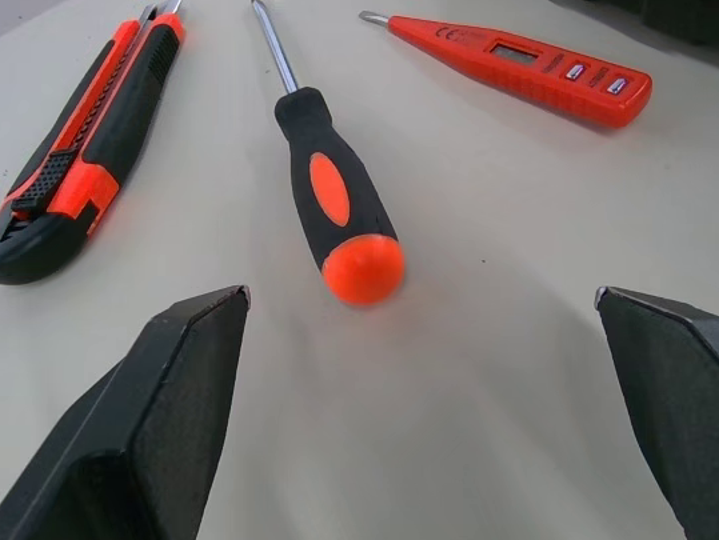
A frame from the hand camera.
In this image, the depth of the surface at [260, 166] is roughly 18.5 cm.
The estimated depth of the surface at [120, 419] from the camera is 6.1 cm.
Of the surface at [558, 444] and the surface at [84, 183], the more distant from the viewpoint is the surface at [84, 183].
From the viewpoint of this photo, the surface at [450, 104] is 17.7 cm away.
Checking the surface at [264, 234] against the surface at [151, 166], the farther from the camera turns out to be the surface at [151, 166].
The Euclidean distance from the surface at [120, 419] to the surface at [84, 183] measures 14.6 cm.
The real-world distance between the surface at [264, 234] and the surface at [558, 444] is approximately 10.4 cm.
